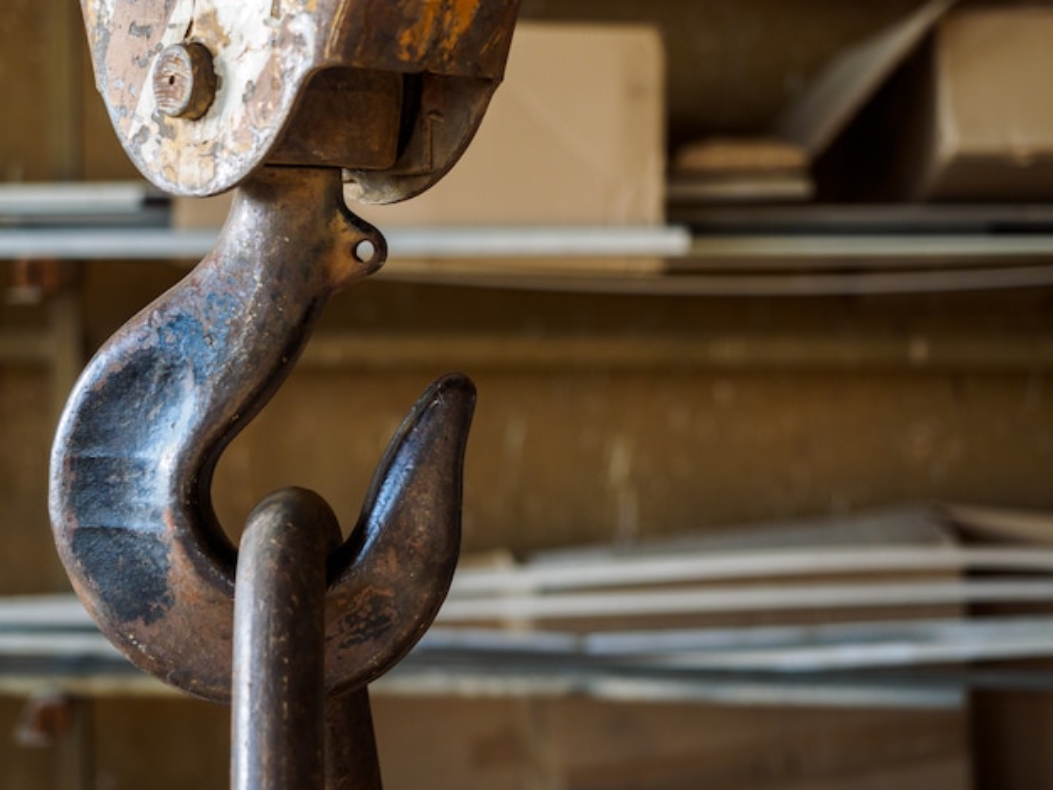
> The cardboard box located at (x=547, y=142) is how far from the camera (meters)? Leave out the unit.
2.10
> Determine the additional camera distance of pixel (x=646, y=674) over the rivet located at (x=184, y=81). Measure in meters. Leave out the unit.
1.53
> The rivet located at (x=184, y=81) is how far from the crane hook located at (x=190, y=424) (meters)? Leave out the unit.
0.14
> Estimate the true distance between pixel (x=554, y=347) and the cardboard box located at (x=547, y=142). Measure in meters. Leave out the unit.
0.60
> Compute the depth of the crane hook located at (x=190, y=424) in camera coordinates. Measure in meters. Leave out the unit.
0.79
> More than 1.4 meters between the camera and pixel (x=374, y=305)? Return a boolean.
true
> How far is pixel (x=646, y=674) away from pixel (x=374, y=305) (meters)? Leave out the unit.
0.71
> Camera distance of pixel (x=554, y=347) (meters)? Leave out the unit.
2.66
